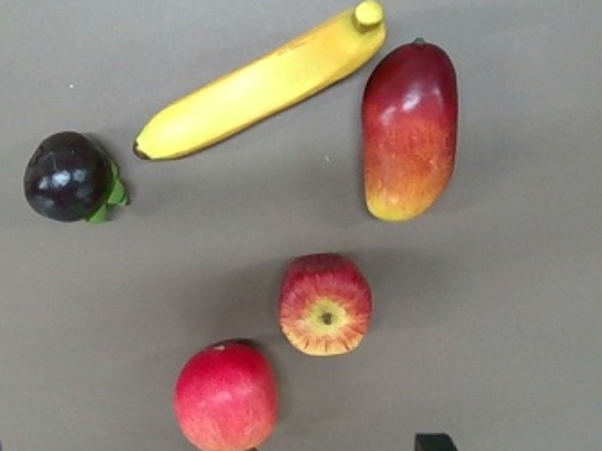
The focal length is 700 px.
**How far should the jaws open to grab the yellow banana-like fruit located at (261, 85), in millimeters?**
about 36 millimeters

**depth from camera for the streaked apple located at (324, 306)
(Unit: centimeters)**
about 46.6 centimeters

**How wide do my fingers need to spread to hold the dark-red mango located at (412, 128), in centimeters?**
about 6.1 centimeters

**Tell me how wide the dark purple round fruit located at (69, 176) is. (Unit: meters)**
about 0.060 meters

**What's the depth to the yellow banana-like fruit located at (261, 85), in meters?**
about 0.461 meters

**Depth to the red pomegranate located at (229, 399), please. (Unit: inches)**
about 19.0 inches

